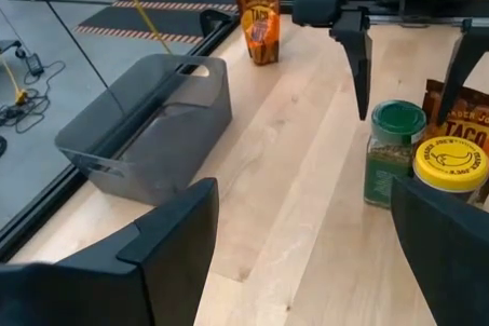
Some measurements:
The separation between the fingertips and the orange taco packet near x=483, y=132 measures 25.1 cm.
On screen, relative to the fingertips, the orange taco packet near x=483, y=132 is higher.
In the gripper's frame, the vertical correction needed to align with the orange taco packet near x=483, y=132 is 4.2 cm down.
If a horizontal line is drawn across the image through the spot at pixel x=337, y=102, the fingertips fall below it.
